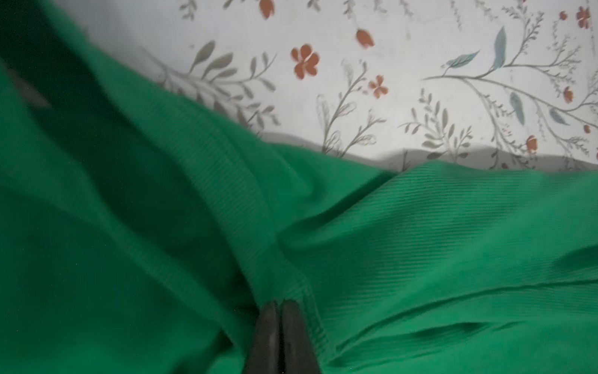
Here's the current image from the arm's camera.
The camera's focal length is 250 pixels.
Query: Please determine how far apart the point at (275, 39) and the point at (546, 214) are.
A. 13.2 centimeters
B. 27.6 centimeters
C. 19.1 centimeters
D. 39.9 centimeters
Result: C
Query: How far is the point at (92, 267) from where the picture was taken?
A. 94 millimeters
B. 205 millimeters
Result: A
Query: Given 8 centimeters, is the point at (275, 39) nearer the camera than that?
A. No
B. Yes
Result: A
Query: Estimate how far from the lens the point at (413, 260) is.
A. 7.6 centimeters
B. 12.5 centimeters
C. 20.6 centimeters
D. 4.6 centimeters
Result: B
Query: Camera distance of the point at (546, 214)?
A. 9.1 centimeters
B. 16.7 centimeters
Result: B
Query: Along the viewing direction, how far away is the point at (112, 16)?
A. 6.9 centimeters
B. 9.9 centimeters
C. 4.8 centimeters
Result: B
